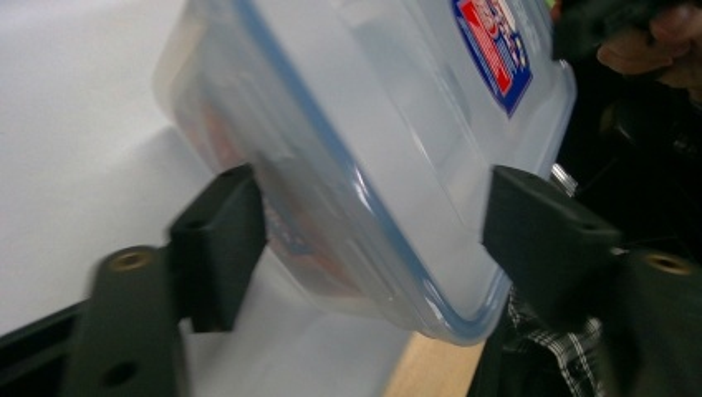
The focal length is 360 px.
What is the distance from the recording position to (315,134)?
83 millimetres

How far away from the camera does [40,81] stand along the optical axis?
12.5cm

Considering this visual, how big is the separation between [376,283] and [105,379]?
6.8cm

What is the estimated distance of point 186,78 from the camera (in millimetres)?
99

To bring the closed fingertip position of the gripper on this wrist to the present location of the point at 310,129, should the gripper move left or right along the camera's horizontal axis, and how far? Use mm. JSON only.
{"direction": "left", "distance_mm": 19}

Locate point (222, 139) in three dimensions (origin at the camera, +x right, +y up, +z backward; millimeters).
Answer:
(-37, 17, -105)

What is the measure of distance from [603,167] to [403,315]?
0.368 m

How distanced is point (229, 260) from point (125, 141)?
0.086 m

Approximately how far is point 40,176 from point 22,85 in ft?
0.113

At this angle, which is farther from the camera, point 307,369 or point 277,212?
point 307,369

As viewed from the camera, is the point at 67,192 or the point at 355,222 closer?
the point at 355,222

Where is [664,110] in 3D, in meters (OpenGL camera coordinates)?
(0.305, 0.087, -0.347)

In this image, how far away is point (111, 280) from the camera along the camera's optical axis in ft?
0.209

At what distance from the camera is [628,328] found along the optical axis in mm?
62

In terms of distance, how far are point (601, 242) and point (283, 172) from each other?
0.243 feet

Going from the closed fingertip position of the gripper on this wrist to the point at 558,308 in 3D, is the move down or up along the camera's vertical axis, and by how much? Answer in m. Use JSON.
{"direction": "down", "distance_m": 0.023}

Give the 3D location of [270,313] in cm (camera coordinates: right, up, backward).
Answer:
(-3.1, -4.4, -13.6)

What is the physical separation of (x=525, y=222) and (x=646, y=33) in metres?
0.209

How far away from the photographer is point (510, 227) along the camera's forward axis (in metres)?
0.095

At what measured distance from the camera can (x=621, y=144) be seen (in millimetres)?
339

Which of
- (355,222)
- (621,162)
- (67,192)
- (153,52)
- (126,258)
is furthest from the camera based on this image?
(621,162)

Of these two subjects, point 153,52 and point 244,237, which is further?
point 153,52

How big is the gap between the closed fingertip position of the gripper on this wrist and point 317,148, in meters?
0.035

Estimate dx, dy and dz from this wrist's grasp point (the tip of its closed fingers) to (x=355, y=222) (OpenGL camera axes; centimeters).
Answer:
(-0.9, -0.4, 2.0)

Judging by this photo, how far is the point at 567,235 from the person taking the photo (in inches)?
2.99

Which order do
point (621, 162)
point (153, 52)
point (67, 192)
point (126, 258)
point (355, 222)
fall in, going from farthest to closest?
1. point (621, 162)
2. point (153, 52)
3. point (67, 192)
4. point (355, 222)
5. point (126, 258)

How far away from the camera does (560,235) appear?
78mm
